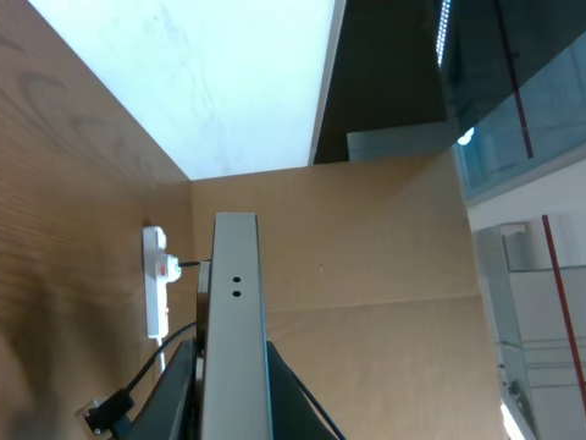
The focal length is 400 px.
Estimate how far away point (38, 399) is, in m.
0.401
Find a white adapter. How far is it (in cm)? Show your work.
Position in the image: (161, 264)
Endpoints: (160, 228), (166, 334)
Apparent span = sqrt((166 - 160)^2 + (334 - 228)^2) = 106 px
Actual span: about 20.6 cm
Depth = focal length * actual span / apparent span = 400 * 20.6 / 106 = 77.7 cm
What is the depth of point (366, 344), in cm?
106.7
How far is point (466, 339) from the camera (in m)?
1.034
